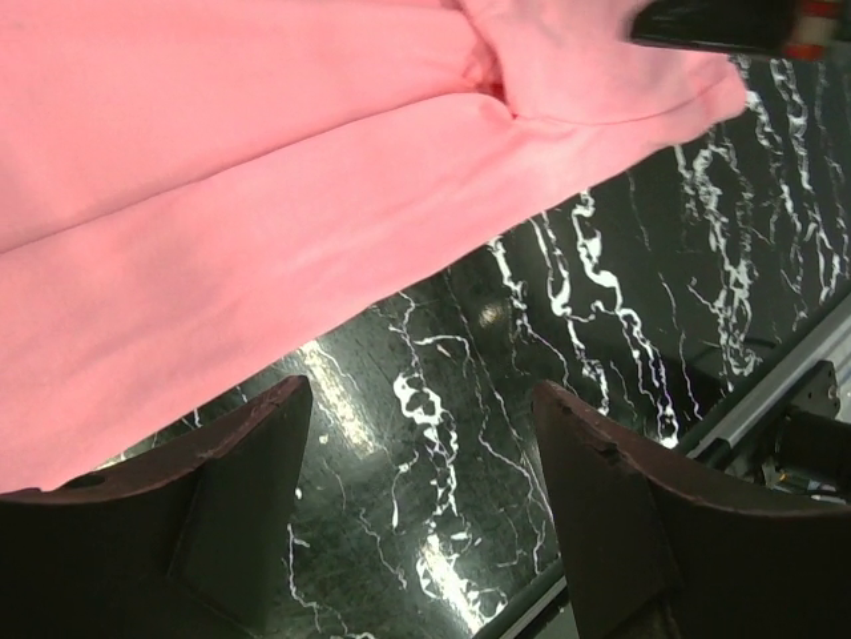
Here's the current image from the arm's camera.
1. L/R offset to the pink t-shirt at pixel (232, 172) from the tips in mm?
96 millimeters left or so.
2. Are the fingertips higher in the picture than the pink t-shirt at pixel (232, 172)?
No.
